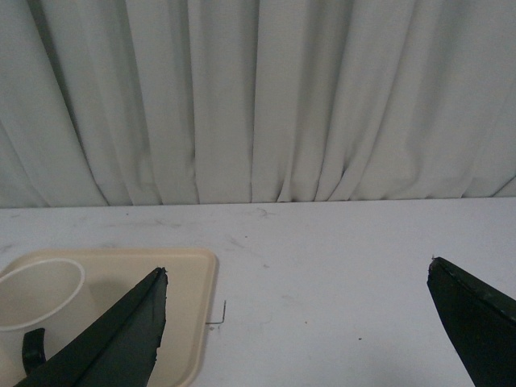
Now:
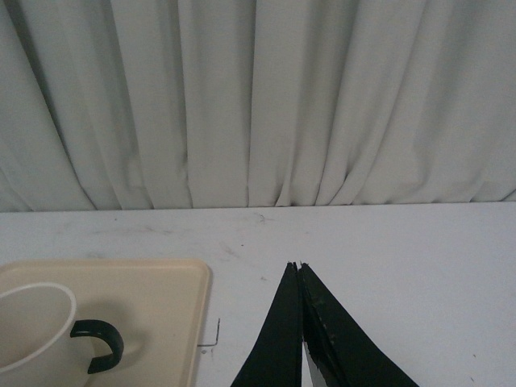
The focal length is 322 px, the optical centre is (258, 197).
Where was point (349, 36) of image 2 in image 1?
[343, 43]
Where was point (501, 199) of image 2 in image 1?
[490, 195]
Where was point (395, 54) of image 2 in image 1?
[386, 58]
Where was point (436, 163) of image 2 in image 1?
[428, 160]
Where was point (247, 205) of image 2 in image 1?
[250, 200]
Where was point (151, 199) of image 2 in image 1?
[161, 195]
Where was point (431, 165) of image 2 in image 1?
[423, 162]
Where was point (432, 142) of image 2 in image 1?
[423, 140]
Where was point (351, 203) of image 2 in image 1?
[349, 199]
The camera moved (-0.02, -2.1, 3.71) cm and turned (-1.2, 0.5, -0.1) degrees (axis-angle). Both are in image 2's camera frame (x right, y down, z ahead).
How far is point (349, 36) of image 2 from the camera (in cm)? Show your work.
Match in image 1: (343, 43)
Lens distortion: small
With the camera's turn undone = (343, 43) rotated by (1.2, -0.5, 0.1) degrees = (341, 35)
Shift in x = 341 - 349 = -8 px, too small to triangulate
Depth by eye ~ 42.6 cm
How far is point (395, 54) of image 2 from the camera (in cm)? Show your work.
Match in image 1: (386, 58)
Lens distortion: small
With the camera's turn undone = (386, 58) rotated by (1.2, -0.5, 0.1) degrees = (384, 51)
Shift in x = 384 - 395 = -11 px
Pixels from centre = 384 - 258 = 126 px
Depth = (focal length * move right - pixels from centre * move ahead) / shift = (322 * (-0.02) - 126 * 3.71) / (-11) = (-6.44 - 467.46) / (-11) = -473.9 / (-11) = 43.1 cm
